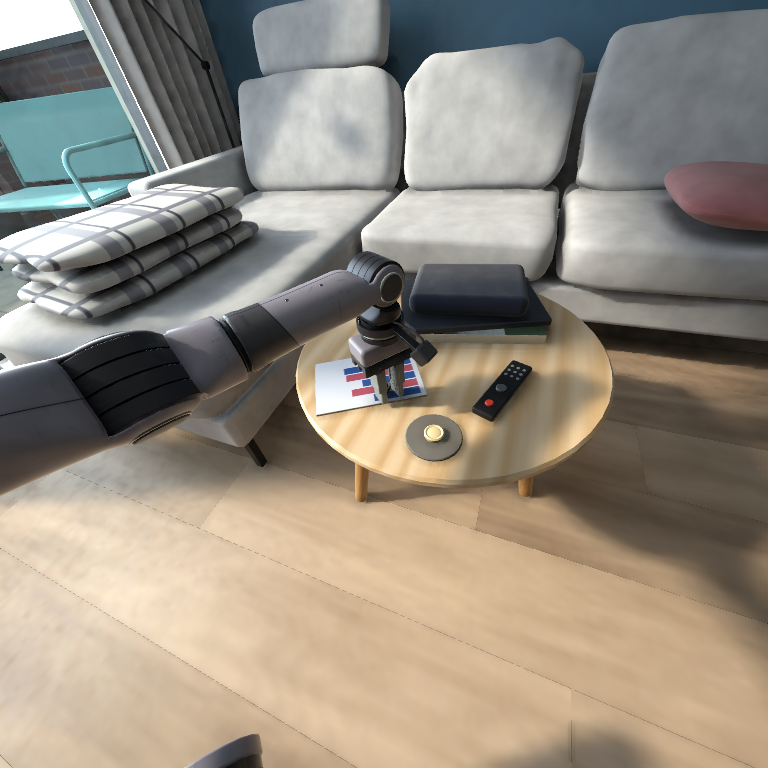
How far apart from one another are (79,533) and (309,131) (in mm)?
1706

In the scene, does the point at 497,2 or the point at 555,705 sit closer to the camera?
the point at 555,705

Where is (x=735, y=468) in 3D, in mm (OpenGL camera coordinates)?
(918, -221, -858)

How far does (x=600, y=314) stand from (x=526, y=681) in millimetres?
1007

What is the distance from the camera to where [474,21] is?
1.321 m

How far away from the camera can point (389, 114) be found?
4.392ft

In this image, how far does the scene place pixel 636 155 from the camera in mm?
1112

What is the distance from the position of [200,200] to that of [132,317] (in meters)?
0.405

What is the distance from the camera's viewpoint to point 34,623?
758 mm

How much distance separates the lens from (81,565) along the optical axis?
2.767ft

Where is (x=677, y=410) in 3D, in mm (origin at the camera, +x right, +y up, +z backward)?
(897, -81, -1004)

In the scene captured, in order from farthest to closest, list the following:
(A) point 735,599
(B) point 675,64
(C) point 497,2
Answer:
(C) point 497,2
(B) point 675,64
(A) point 735,599

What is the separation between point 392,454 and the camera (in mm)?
508

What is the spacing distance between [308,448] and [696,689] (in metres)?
0.973

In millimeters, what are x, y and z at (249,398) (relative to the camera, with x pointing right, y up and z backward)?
(-344, -37, -839)

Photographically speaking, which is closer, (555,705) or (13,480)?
(13,480)

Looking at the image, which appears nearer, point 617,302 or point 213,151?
point 617,302

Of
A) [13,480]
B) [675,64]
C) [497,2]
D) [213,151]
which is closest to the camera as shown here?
[13,480]

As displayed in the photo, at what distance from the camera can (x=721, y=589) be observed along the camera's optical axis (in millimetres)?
679

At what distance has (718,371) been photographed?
3.603ft

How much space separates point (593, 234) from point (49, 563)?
5.683 ft

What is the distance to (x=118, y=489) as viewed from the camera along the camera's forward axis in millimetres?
997

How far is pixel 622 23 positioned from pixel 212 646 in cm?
229.4
